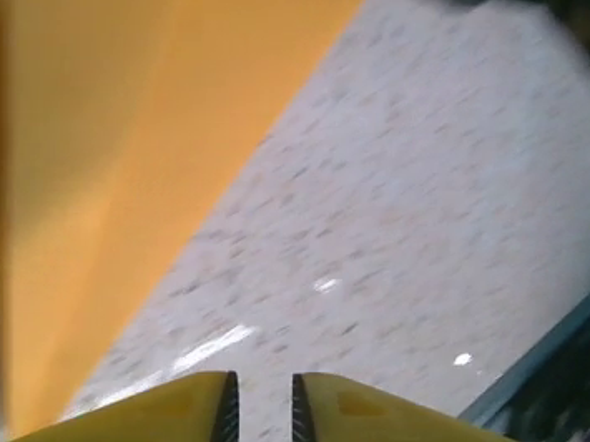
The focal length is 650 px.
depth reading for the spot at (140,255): 14.2 cm
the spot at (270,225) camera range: 17.1 cm
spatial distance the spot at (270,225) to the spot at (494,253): 15.2 cm
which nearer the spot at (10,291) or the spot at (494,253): the spot at (10,291)
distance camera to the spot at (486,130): 24.3 cm
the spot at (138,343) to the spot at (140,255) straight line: 2.3 cm
